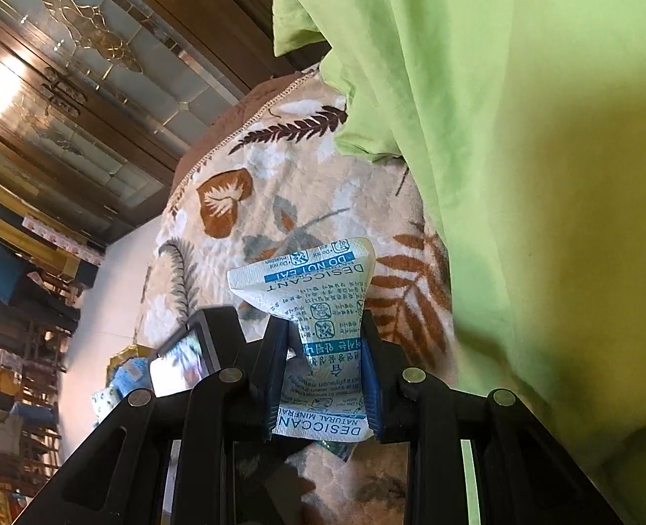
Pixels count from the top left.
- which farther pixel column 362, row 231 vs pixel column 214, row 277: pixel column 214, row 277
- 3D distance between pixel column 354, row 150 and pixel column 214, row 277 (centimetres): 24
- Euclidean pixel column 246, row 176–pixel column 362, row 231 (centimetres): 21
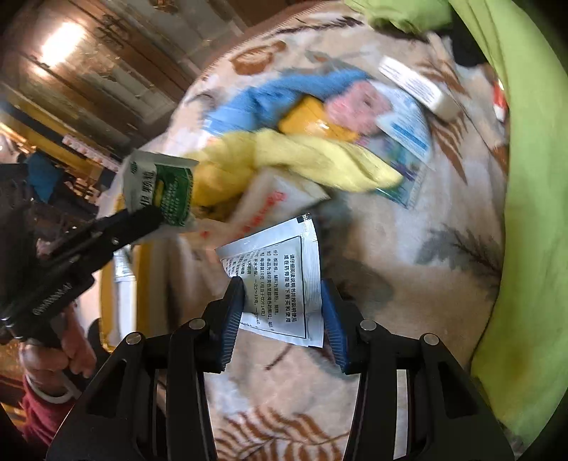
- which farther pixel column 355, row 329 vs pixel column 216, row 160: pixel column 216, row 160
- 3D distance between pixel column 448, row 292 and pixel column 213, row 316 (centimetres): 15
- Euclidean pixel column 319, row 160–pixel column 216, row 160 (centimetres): 8
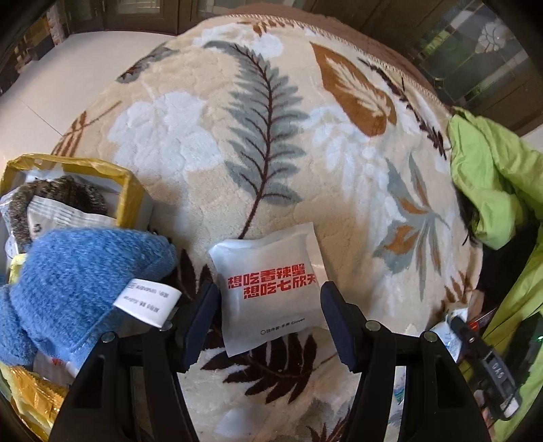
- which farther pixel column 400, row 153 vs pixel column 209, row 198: pixel column 400, row 153
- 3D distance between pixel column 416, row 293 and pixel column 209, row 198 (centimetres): 22
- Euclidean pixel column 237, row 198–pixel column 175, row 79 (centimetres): 14
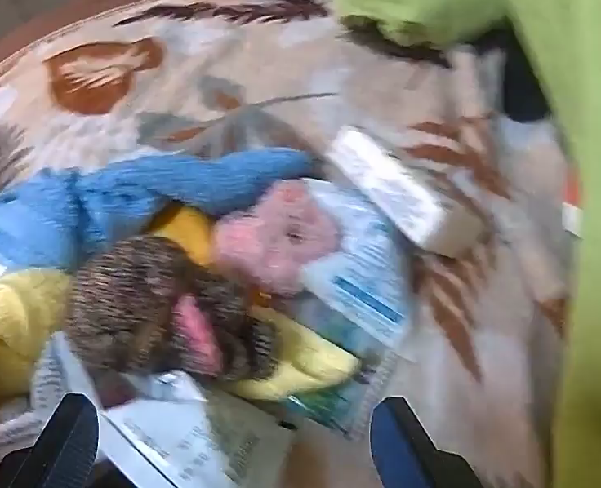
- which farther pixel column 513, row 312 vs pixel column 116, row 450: pixel column 513, row 312
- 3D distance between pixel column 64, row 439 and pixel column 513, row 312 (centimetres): 21
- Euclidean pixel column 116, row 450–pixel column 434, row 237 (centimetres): 15
